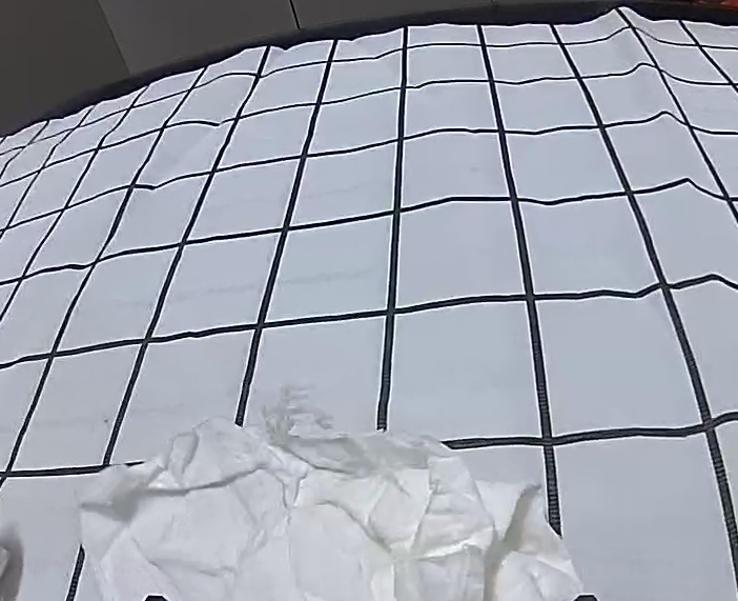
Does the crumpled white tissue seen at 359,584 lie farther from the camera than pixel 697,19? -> No
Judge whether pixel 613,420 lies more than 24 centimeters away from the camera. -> No
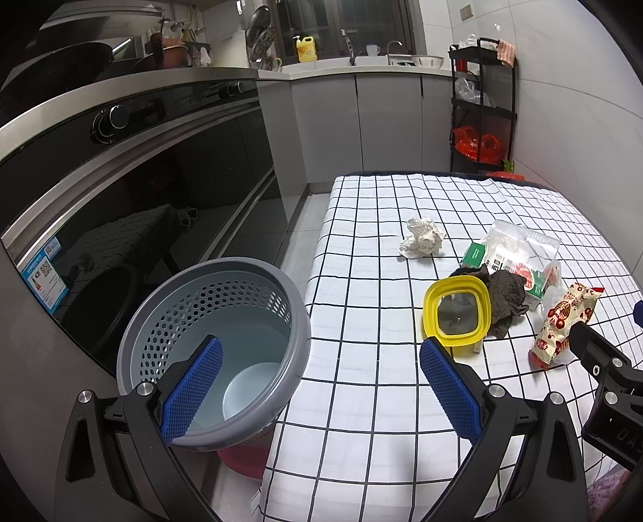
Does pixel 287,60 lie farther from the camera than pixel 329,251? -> Yes
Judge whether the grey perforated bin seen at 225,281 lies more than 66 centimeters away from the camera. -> No
